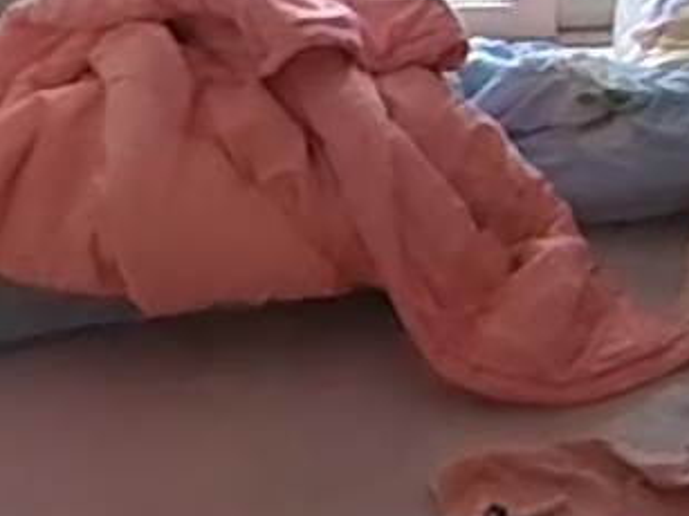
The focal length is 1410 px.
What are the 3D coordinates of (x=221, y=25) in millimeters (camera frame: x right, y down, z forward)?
(-142, -273, 1689)

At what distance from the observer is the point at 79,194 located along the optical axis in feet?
5.24

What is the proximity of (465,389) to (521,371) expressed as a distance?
6.6 centimetres

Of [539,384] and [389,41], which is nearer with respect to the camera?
[539,384]

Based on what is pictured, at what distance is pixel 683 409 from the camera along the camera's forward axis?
1.61m

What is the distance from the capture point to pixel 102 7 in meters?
1.78

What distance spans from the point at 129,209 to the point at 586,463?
1.883 feet

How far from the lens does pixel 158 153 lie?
1.61 m

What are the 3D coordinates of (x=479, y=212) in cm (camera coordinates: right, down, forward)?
(16.3, -5.6, 170.0)

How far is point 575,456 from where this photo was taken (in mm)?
1498

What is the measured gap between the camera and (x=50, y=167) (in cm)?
160.4

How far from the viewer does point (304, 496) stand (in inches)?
63.12

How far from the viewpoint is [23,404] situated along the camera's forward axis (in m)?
1.64

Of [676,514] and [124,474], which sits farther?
[124,474]

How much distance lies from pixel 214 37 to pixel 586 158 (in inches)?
20.45

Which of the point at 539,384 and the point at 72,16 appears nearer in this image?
the point at 539,384

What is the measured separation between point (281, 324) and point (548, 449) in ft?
1.13

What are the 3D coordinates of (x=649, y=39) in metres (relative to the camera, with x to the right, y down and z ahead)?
(0.503, -0.363, 2.283)

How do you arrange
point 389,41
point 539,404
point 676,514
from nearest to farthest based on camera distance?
1. point 676,514
2. point 539,404
3. point 389,41

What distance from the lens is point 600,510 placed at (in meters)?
1.45

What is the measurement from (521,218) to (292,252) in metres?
0.29

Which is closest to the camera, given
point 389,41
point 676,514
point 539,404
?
point 676,514

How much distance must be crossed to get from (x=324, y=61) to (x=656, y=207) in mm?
531
